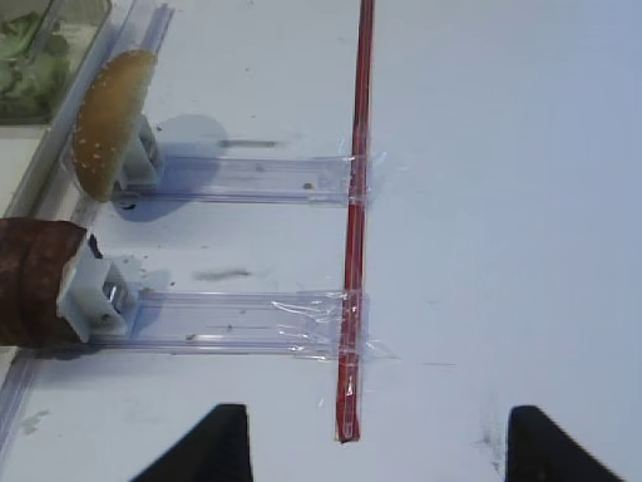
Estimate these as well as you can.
<question>How far must the fingertips go to be at the red rod at pixel column 360, row 132 (metres)? Number only.</question>
<answer>0.340</answer>
